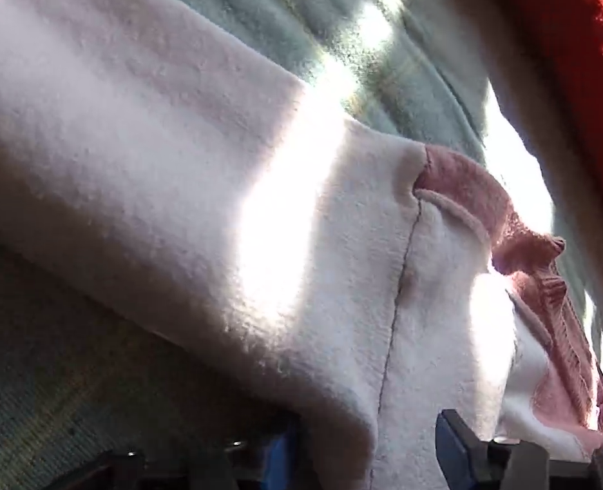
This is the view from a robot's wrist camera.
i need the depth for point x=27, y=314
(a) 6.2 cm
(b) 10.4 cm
b

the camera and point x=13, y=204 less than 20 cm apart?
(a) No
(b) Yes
b

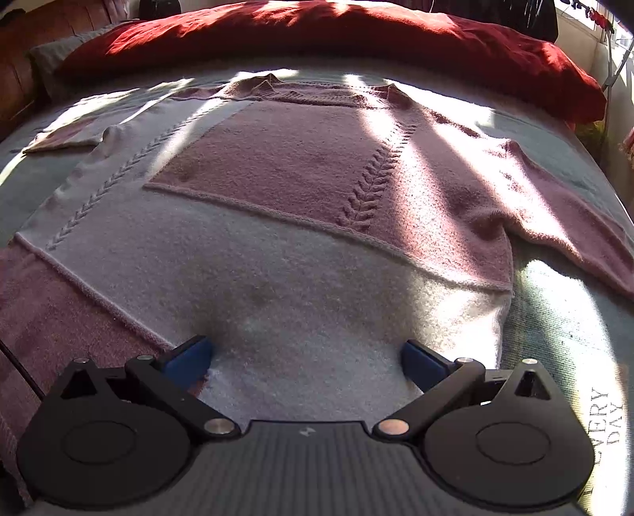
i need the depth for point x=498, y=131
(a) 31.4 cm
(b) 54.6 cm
a

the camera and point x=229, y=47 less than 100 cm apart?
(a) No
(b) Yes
b

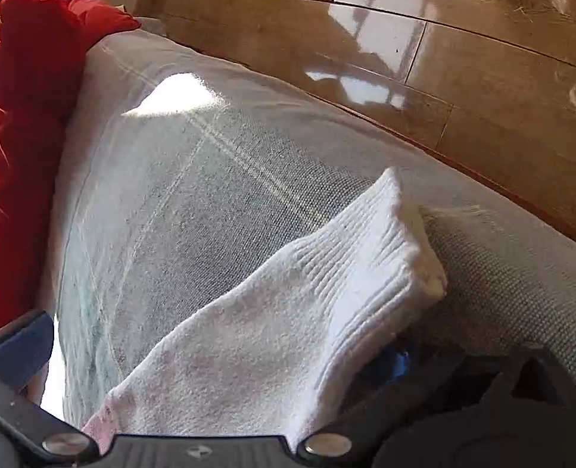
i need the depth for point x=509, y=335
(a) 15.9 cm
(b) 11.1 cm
b

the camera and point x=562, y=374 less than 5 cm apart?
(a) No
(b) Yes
a

